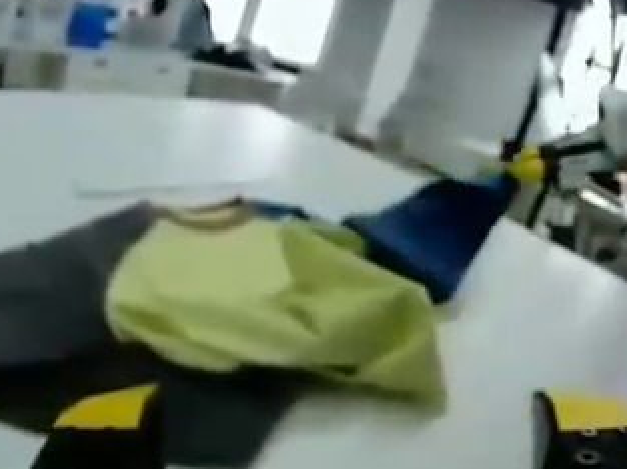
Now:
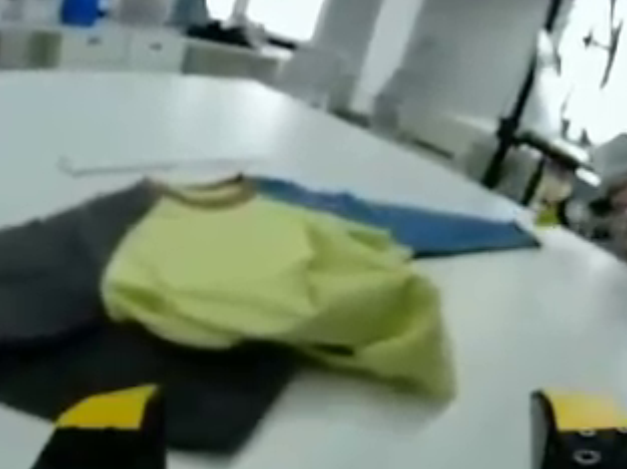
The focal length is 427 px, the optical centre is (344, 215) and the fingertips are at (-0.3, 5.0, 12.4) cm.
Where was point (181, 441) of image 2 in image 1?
[185, 457]
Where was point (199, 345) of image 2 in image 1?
[204, 367]
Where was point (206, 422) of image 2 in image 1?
[211, 436]
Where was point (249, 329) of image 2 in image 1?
[253, 352]
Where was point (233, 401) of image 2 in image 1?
[239, 414]
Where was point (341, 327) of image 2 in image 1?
[343, 346]
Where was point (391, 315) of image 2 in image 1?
[391, 330]
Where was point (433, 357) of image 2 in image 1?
[434, 368]
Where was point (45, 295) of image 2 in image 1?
[50, 317]
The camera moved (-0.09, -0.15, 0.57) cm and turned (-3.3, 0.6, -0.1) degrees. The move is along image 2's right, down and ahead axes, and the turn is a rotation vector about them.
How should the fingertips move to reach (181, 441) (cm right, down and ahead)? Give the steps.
Match in image 1: (185, 457)
Lens distortion: too large to triangulate
Depth by eye ~ 17.7 cm
Right of the camera ~ -8.0 cm
Down from the camera ~ 11.1 cm
From the fingertips = (right, down, depth) - fingertips = (-8.0, 11.1, 17.7) - (-0.3, 5.0, 12.4) = (-7.7, 6.1, 5.3) cm
Between the fingers? no
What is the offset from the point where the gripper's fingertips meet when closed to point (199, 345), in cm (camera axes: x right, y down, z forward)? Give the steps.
Match in image 1: (204, 367)
Lens distortion: too large to triangulate
Depth by eye ~ 23.2 cm
Right of the camera ~ -8.5 cm
Down from the camera ~ 7.6 cm
From the fingertips = (right, down, depth) - fingertips = (-8.5, 7.6, 23.2) - (-0.3, 5.0, 12.4) = (-8.2, 2.6, 10.8) cm
Between the fingers? no
